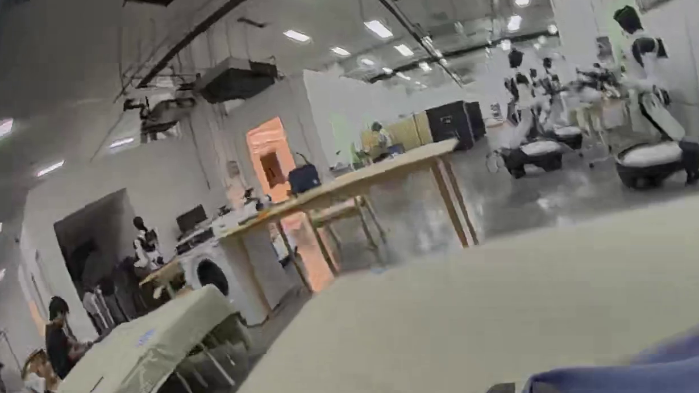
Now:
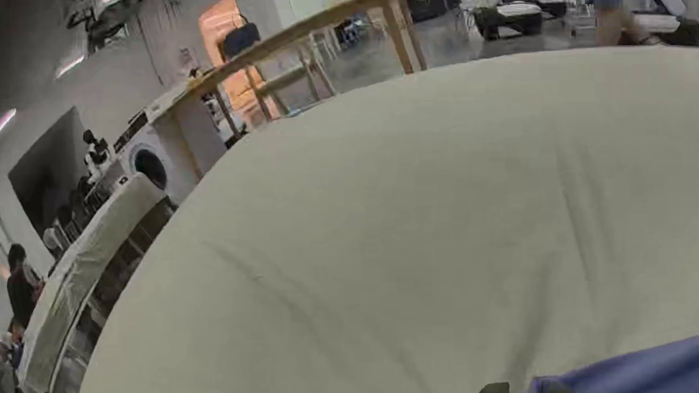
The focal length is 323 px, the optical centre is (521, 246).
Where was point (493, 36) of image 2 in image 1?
[520, 173]
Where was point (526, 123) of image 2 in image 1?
[566, 302]
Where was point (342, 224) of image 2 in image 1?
[460, 374]
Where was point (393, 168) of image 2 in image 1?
[484, 336]
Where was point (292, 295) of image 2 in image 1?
out of view
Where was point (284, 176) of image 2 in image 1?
[395, 332]
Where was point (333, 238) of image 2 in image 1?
[457, 383]
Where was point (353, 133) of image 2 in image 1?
[442, 302]
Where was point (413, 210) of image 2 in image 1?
[506, 366]
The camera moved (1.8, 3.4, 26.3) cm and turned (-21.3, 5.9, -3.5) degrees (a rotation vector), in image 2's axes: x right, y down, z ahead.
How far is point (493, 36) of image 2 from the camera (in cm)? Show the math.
In image 1: (520, 173)
Lens distortion: too large to triangulate
Estimated depth ≈ 291.9 cm
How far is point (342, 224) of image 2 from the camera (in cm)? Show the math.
In image 1: (460, 374)
Lens distortion: too large to triangulate
Estimated depth ≈ 31.5 cm
